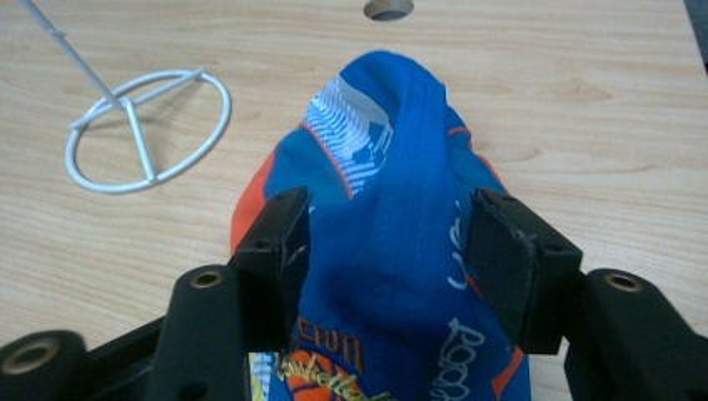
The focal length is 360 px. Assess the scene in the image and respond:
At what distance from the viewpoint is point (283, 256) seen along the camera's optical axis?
0.075 m

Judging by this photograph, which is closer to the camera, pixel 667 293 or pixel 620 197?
pixel 667 293

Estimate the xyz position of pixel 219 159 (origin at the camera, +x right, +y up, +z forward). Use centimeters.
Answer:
(-10.2, 3.1, 27.6)

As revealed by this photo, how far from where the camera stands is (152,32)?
1.303 ft

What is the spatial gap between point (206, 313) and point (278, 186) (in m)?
0.149

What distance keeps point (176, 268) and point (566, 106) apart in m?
0.291

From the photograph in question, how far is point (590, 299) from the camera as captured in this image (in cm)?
6.4

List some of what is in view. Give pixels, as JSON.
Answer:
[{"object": "blue cap", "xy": [393, 166]}]

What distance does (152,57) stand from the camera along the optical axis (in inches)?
14.50

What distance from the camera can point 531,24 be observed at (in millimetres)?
320

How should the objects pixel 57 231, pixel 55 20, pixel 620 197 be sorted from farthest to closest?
pixel 55 20, pixel 57 231, pixel 620 197

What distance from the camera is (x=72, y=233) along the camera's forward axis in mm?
254

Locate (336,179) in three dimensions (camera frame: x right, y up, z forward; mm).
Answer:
(-9, 11, 201)

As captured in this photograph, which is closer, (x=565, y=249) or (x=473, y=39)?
(x=565, y=249)

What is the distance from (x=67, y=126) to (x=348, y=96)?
0.281 m

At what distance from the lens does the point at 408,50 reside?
321 millimetres

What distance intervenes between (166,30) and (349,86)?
0.312 metres

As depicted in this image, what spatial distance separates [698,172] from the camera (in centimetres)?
21.9
